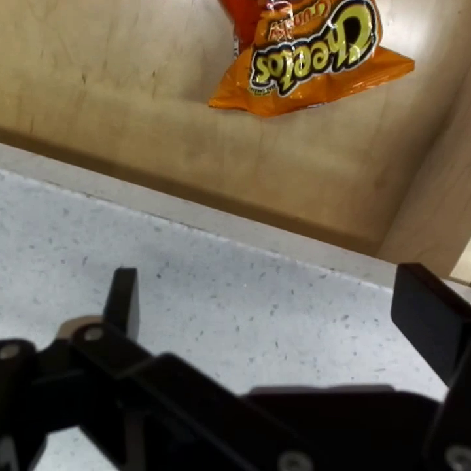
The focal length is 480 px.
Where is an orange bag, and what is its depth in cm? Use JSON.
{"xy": [313, 59], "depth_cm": 27.1}
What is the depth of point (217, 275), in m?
0.20
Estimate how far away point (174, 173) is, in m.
0.34
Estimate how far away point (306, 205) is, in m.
0.34
